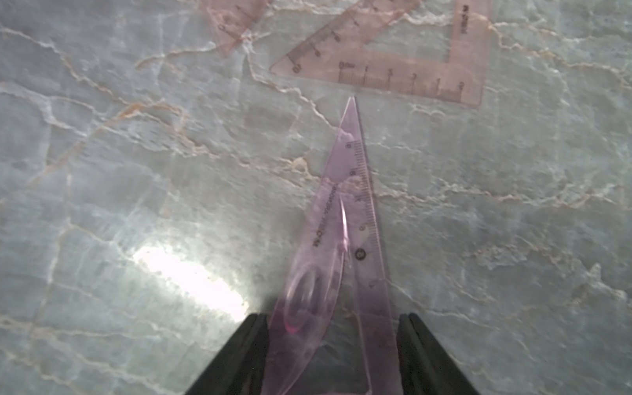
| the surface at (462,350) z distance from camera | 103 mm. |
| depth reading for the surface at (585,296) | 104 mm. |
| viewer distance to the surface at (517,99) | 106 mm. |
